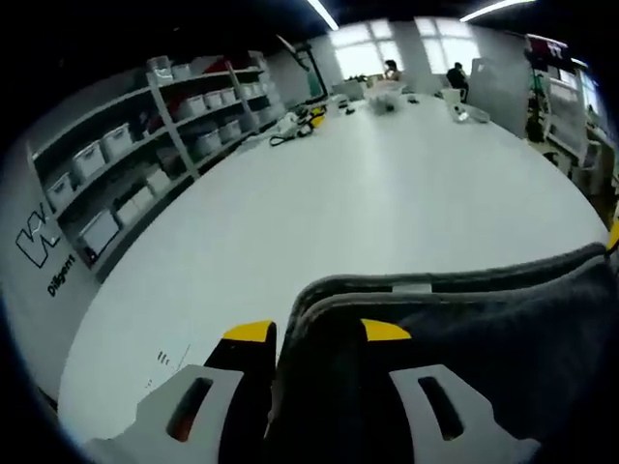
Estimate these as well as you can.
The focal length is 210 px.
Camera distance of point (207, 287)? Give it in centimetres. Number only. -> 22.7
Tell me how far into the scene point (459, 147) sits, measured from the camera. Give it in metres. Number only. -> 0.300
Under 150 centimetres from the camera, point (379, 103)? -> yes
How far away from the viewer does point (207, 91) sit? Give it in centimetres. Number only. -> 250.9
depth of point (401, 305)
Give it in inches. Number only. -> 4.5
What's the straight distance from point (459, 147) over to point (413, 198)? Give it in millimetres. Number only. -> 214
